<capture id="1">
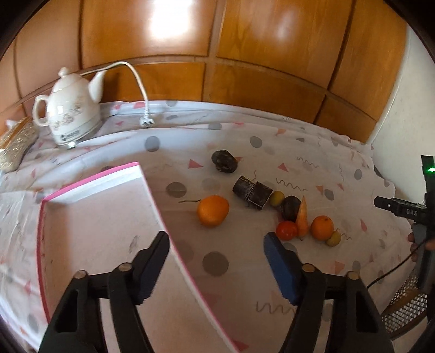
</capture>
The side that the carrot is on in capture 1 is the right.
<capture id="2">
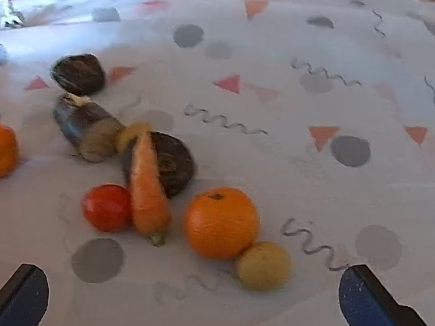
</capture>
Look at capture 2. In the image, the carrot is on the left.
